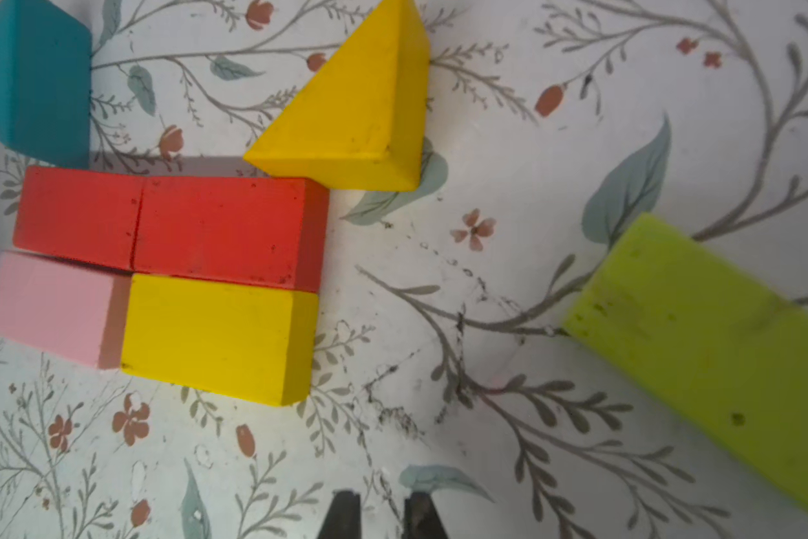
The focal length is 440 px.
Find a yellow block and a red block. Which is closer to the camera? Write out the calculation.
Yellow block: at (342, 138), depth ≈ 10.3 cm
Red block: at (234, 230), depth ≈ 12.9 cm
Depths: 10.3 < 12.9
Closer to the camera: yellow block
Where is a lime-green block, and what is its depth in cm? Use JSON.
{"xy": [790, 391], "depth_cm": 8.3}
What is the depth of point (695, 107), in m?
0.105
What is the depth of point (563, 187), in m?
0.114
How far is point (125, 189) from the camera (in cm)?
14.5
